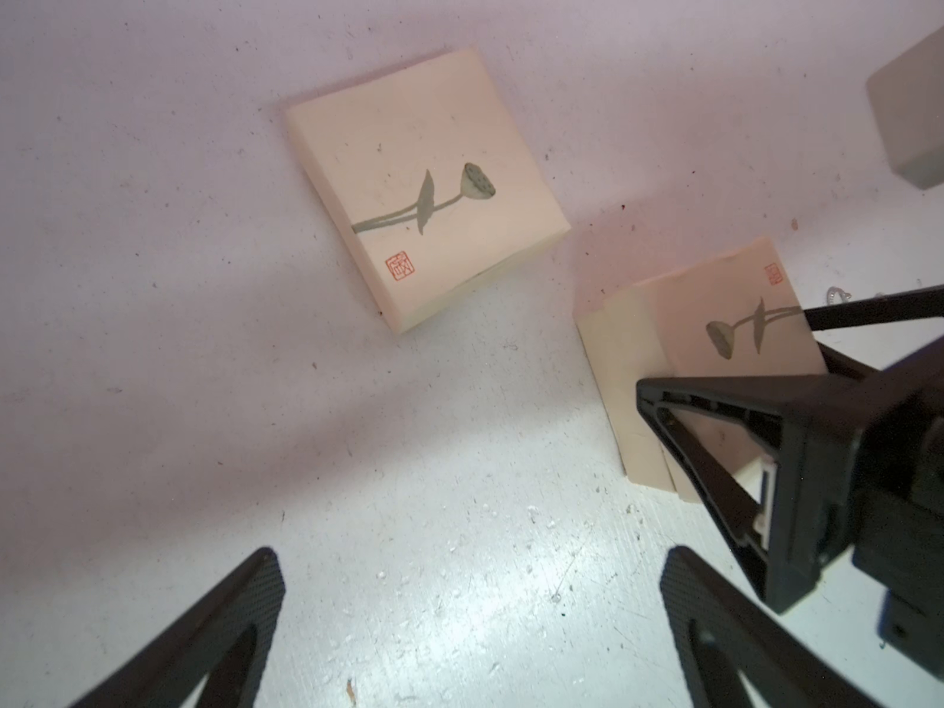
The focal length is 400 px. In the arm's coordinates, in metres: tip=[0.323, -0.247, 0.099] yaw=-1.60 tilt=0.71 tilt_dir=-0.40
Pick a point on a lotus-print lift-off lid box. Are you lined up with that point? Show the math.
Lotus-print lift-off lid box: at (415, 156)
Where the gripper would land if it went straight down: (412, 507)
Error right in the picture ≈ -0.009 m
Error up in the picture ≈ 0.133 m
Picture right, in the arm's axes = (cos(yaw), sin(yaw)) = (cos(-1.60), sin(-1.60)) = (-0.029, -1.000)
Picture up, in the arm's axes = (-sin(yaw), cos(yaw)) = (1.000, -0.029)
Move = error right × picture right + error up × picture up = -0.009 × (-0.029, -1.000) + 0.133 × (1.000, -0.029) = (0.133, 0.005) m
Goal = tip + move = (0.323, -0.247) + (0.133, 0.005) = (0.456, -0.242) m
Distance to move = √(0.133² + 0.005²) = 0.133 m
Lined up (within 0.02 m)? 0.133 ≥ 0.02, so no
